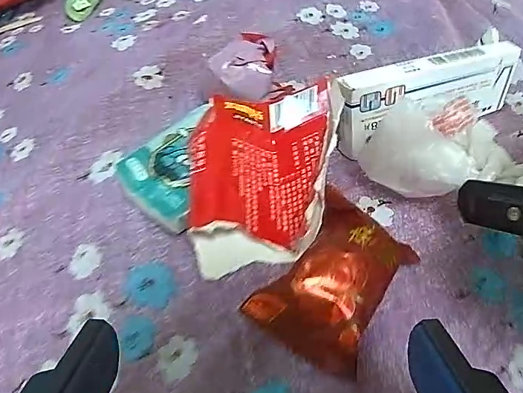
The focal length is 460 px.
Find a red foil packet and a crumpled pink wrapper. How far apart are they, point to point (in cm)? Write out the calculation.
Red foil packet: at (330, 297), depth ≈ 16.0 cm
Crumpled pink wrapper: at (244, 58), depth ≈ 25.7 cm
Gap across the image ≈ 12.3 cm
Depth gap = 25.7 - 16.0 = 9.7 cm
Distance = sqrt(gap across the image^2 + depth gap^2) = sqrt(12.3^2 + 9.7^2) = 15.7 cm
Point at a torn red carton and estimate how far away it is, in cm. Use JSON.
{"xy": [260, 170], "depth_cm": 21.5}
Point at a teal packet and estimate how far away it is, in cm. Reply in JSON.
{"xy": [155, 170], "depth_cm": 23.1}
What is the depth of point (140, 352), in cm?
18.2
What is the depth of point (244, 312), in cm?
16.4
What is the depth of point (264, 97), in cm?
26.4
